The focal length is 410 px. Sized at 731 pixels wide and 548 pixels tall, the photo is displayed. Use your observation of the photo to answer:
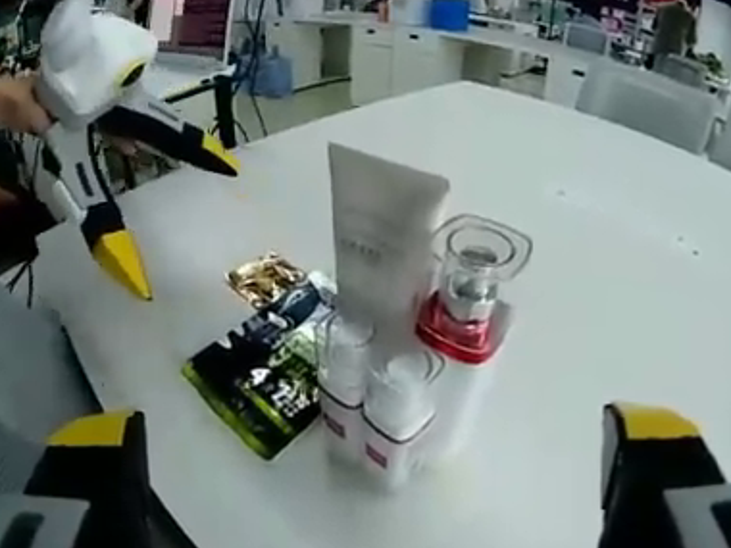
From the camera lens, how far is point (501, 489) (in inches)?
8.87

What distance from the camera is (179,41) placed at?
60.9 centimetres

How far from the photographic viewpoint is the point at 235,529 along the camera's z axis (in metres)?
0.20

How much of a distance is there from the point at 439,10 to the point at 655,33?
191.9 centimetres

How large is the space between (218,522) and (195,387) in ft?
0.36

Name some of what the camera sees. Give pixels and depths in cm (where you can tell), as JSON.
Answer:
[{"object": "red band", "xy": [456, 331]}, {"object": "large white round table", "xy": [687, 291], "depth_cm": 36.4}, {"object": "tall white tube", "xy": [383, 233], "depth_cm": 17.4}]

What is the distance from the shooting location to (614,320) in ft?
1.11

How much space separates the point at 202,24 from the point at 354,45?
8.415ft

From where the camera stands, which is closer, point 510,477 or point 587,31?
point 510,477

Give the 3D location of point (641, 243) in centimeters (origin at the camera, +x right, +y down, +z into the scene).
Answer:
(35.9, -3.2, 44.1)

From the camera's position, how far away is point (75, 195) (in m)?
0.20

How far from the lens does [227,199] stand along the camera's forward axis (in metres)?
0.50

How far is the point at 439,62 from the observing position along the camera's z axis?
2418mm

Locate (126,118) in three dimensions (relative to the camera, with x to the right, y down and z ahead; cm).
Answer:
(-18.7, -11.5, 25.7)

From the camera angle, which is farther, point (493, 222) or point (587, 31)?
point (587, 31)

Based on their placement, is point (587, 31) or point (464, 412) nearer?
point (464, 412)

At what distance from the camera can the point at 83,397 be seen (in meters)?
0.26

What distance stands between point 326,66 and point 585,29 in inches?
95.10
